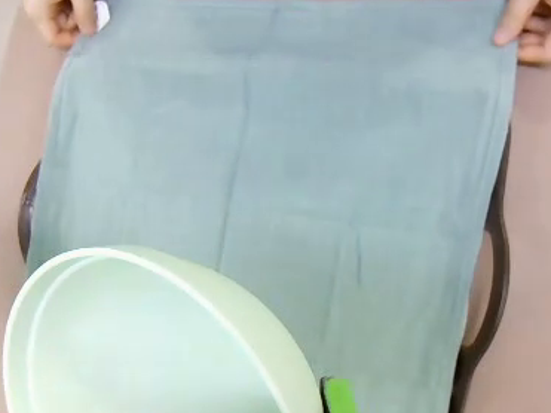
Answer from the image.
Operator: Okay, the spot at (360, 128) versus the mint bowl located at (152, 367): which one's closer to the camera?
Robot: mint bowl located at (152, 367)
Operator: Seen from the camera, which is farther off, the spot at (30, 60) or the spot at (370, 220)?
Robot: spot at (30, 60)
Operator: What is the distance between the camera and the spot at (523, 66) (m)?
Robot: 0.379
